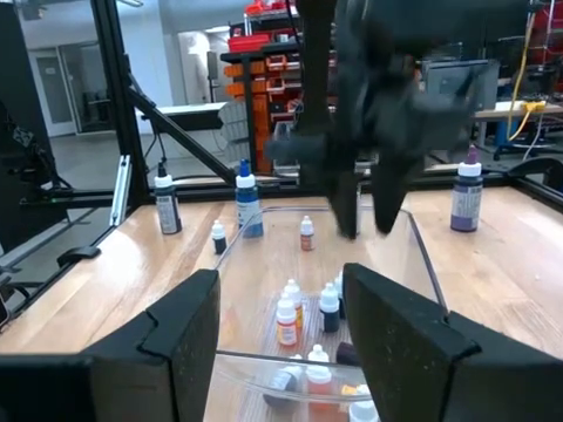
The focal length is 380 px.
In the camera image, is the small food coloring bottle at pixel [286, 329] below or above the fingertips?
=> In the camera image, the small food coloring bottle at pixel [286, 329] is below the fingertips.
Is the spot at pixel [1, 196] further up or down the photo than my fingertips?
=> In the photo, the spot at pixel [1, 196] appears further up.
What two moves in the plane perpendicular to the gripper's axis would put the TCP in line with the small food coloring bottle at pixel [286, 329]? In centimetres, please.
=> Go 2.7 centimetres to the right and 16.7 centimetres down.
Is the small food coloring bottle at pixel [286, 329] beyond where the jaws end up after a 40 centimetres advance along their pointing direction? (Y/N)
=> N
